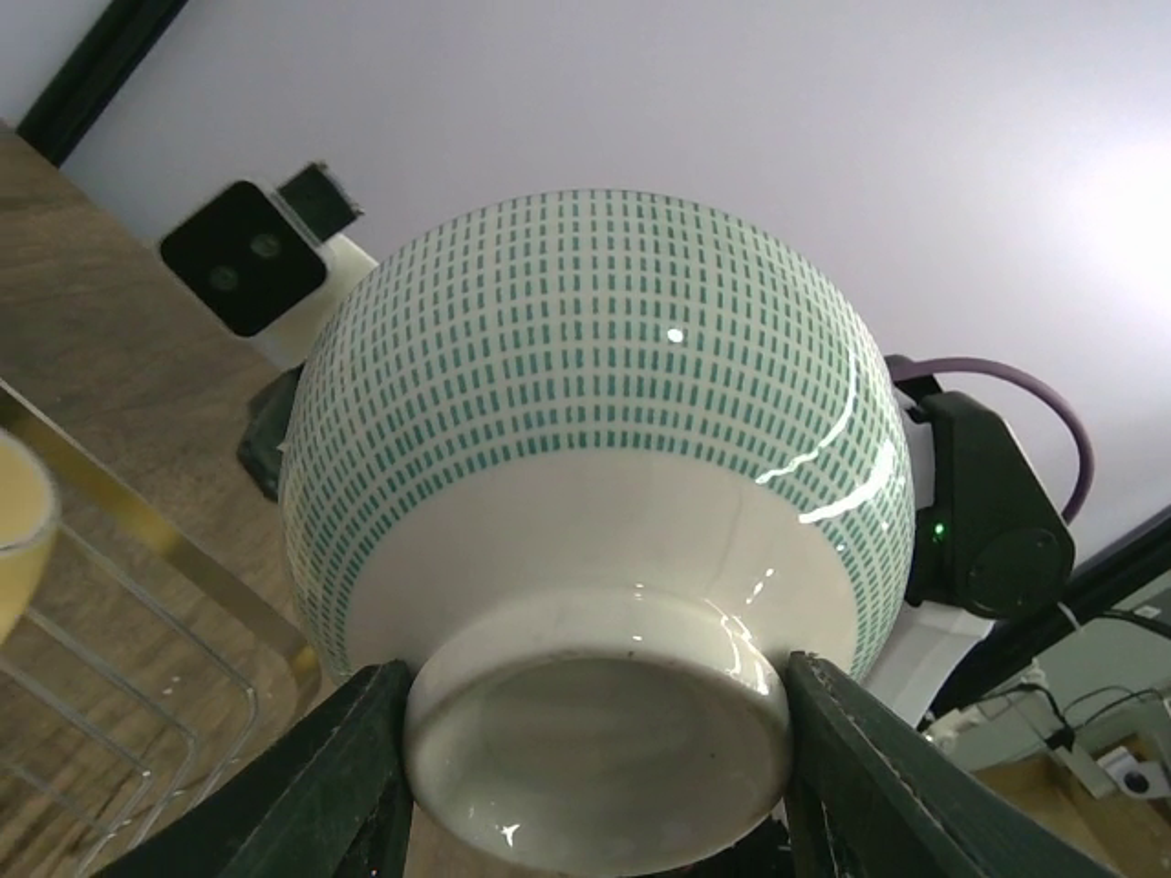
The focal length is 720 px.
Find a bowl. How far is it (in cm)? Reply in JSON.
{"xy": [595, 476], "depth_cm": 8.4}
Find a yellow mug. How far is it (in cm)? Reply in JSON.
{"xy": [30, 507], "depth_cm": 20.7}
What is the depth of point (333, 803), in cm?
6.0
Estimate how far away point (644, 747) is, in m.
0.088
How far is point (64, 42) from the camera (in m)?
0.570
